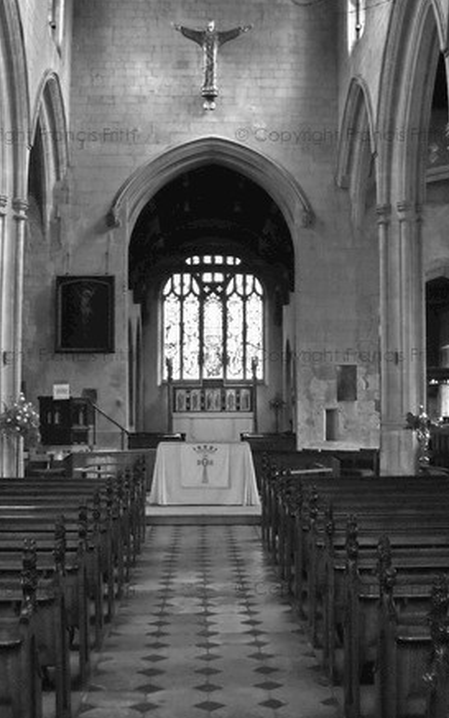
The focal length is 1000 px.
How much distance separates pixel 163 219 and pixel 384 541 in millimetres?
27216

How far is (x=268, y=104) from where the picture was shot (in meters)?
22.5

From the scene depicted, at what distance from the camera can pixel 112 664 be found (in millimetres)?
6564

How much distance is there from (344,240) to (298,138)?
2.54 meters

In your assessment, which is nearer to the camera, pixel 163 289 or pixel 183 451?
pixel 183 451

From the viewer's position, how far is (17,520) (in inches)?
287

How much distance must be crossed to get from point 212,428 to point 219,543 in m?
14.9

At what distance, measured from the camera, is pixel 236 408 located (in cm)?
3268

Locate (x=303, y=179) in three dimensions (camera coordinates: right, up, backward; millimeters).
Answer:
(1774, 4031, -22449)

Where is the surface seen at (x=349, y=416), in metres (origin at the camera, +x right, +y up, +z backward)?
(2.74, -1.26, -21.96)

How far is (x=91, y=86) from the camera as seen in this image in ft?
73.0

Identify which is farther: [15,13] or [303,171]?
[303,171]

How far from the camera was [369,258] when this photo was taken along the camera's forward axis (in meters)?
22.3

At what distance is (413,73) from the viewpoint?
16943 millimetres

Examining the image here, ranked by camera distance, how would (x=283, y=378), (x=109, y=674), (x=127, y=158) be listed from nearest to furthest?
(x=109, y=674) → (x=127, y=158) → (x=283, y=378)

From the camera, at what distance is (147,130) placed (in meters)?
22.3

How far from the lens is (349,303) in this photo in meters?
22.3

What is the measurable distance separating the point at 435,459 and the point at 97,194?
30.3 ft

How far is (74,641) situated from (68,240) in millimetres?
15801

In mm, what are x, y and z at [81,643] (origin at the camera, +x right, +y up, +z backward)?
(-876, -1741, -6091)

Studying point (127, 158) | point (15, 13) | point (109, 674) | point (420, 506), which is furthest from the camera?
point (127, 158)

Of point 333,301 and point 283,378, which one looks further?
point 283,378

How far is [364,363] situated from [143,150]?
22.4 feet
